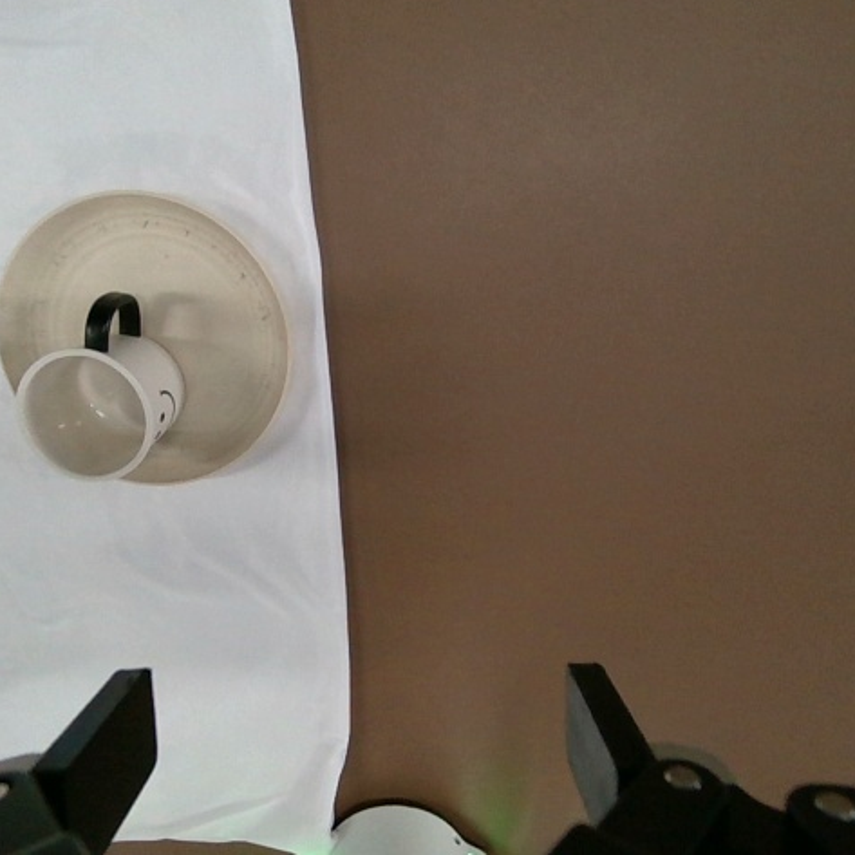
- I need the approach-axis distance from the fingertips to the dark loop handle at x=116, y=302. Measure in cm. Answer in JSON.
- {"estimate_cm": 34.3}
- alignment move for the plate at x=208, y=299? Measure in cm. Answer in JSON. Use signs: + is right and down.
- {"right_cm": -13.8, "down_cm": -11.2}
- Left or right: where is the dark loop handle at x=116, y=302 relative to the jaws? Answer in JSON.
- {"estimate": "left"}
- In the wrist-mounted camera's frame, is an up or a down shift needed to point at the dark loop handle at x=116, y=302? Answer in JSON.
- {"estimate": "up"}
